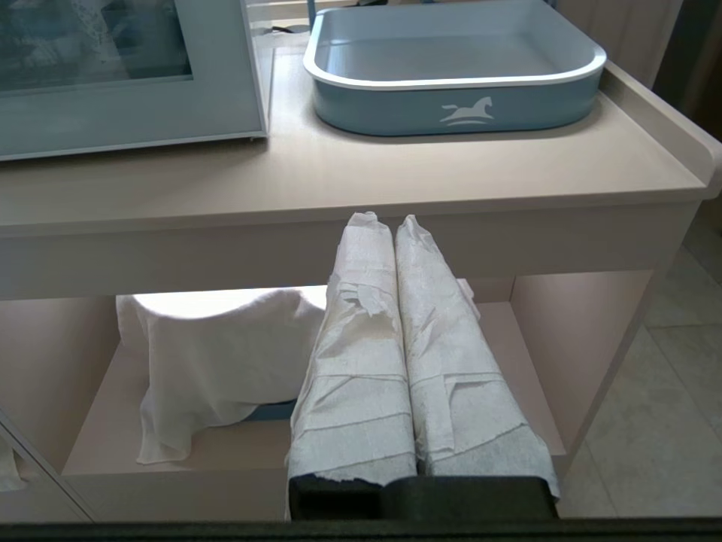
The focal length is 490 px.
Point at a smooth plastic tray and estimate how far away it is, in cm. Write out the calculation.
Pixel: (452, 102)
Opposite edges: (309, 75), (605, 61)
Span in the image = sqrt((605 - 309)^2 + (75 - 61)^2) = 296 px
Real span: about 32.0 cm
Depth = focal length * real span / span in the image = 490 * 32.0 / 296 = 53.0 cm
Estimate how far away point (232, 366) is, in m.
0.746
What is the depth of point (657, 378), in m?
1.353
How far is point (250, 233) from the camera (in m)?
0.458
